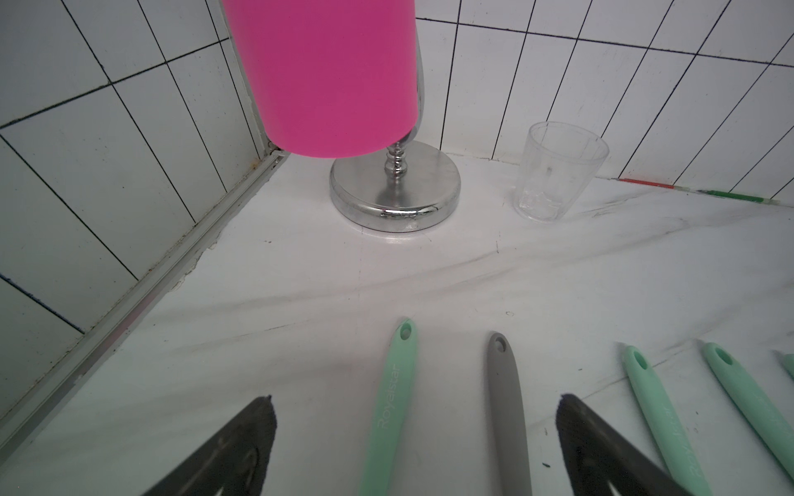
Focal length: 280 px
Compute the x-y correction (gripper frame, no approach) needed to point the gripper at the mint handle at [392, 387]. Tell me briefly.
Go 11 millimetres left and 60 millimetres down.
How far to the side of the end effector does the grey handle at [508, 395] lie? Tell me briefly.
About 59 millimetres right.
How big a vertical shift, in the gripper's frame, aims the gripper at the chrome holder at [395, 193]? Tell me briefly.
9 millimetres up.
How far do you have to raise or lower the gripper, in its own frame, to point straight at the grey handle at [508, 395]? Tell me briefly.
It's 64 millimetres down.
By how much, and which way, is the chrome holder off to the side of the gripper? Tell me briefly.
14 millimetres left, more or less.
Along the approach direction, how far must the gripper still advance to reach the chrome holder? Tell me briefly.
209 millimetres from the fingertips.
